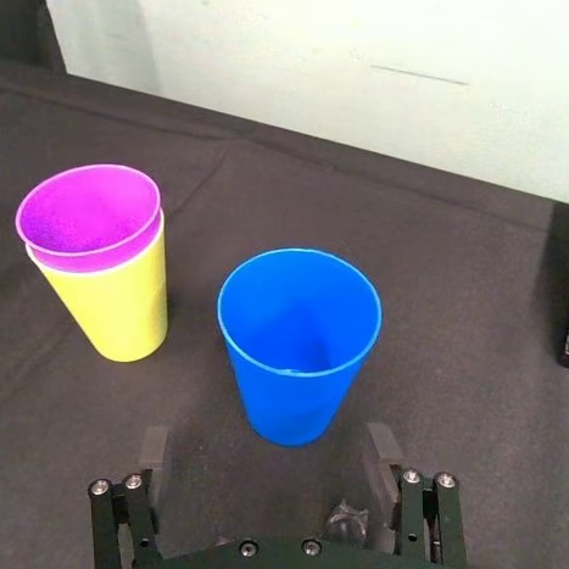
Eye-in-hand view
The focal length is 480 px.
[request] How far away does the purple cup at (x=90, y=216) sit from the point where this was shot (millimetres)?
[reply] About 248 mm.
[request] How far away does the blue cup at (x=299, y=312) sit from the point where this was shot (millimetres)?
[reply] About 231 mm.
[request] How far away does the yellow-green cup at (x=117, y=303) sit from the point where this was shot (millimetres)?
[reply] About 222 mm.
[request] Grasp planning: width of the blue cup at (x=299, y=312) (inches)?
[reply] About 2.3 in.
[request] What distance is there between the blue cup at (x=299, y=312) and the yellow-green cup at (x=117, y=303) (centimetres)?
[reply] About 8.5 cm.
